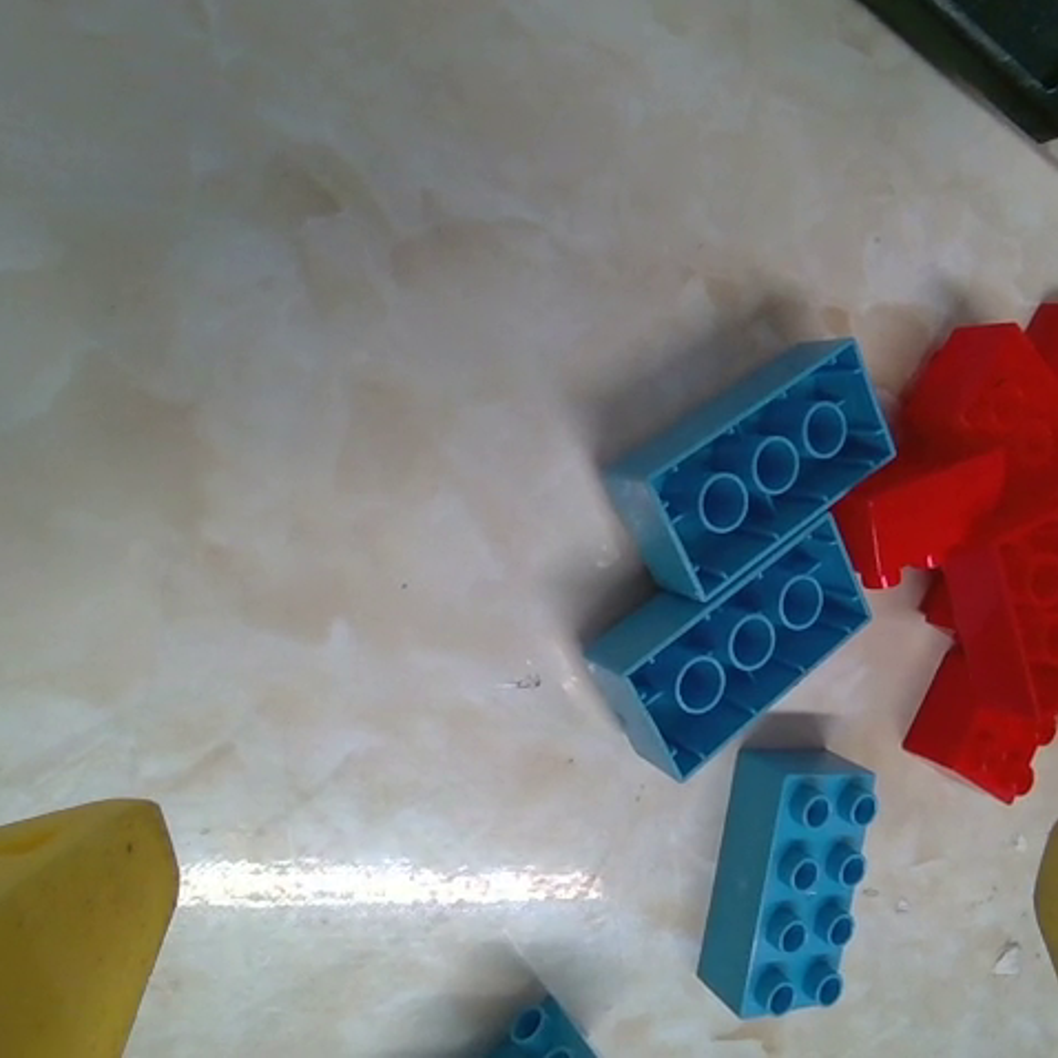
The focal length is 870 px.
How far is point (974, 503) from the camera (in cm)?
21.3
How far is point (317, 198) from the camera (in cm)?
16.3
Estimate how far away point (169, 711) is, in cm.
16.2
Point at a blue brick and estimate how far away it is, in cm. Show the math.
Location: (780, 926)
Edges: (718, 872), (850, 896)
Size in the image = sqrt((850 - 718)^2 + (896 - 872)^2) = 134 px
Physical size: about 3.5 cm
Depth = focal length * physical size / size in the image = 870 * 3.5 / 134 = 22.7 cm
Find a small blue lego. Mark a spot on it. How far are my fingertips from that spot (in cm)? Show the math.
Where the fingertips would meet: pixel (608, 852), depth: about 9.4 cm
Small blue lego: pixel (735, 481), depth: about 18.9 cm
Ahead = object depth - fingertip depth = 18.9 - 9.4 = 9.5 cm
Right of the fingertips: about 2.8 cm
Down from the fingertips: about -4.6 cm
Total distance = sqrt(ahead^2 + right^2 + down^2) = sqrt(9.5^2 + 2.8^2 + (-4.6)^2) = 10.9 cm
